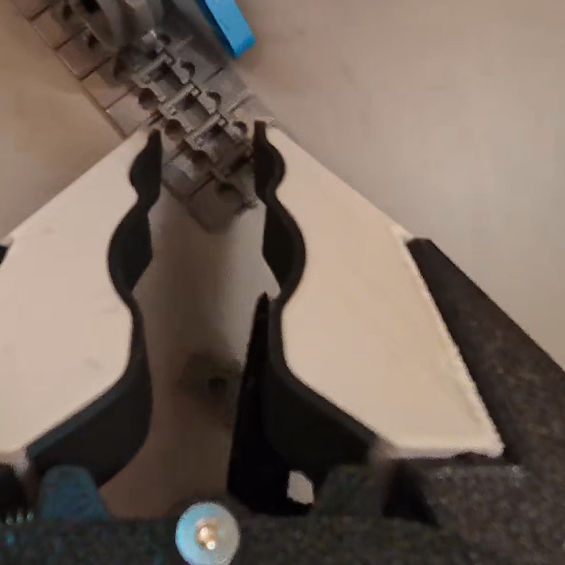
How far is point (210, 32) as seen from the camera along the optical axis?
0.518 feet

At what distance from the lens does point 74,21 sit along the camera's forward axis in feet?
0.485

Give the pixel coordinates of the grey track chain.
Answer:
(197,170)

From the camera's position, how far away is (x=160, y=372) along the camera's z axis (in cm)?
16.0

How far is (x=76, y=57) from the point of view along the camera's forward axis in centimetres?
14.9

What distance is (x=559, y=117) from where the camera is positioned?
7.15 inches

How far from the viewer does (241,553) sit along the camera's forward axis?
0.182 feet
